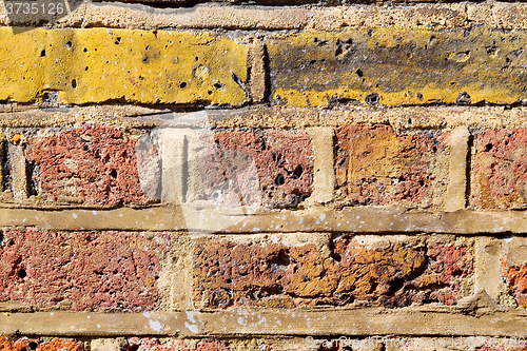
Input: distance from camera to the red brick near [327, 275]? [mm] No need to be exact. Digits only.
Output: 322
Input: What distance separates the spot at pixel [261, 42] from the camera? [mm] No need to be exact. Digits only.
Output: 312
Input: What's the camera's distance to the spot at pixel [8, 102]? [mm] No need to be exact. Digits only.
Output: 320
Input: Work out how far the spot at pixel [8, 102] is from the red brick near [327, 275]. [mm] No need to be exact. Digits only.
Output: 280
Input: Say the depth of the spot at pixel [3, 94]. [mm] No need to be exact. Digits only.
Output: 318
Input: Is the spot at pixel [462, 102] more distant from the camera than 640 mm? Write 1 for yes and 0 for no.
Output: 0
